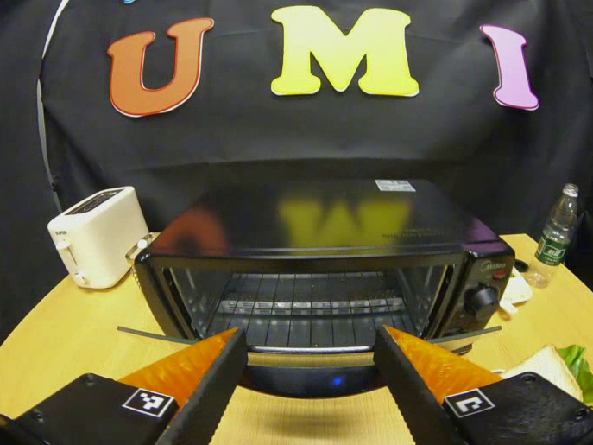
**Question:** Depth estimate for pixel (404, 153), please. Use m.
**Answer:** 0.566

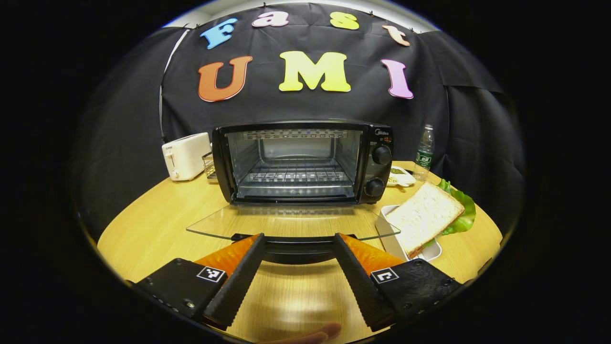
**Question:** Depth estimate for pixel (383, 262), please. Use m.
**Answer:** 0.083

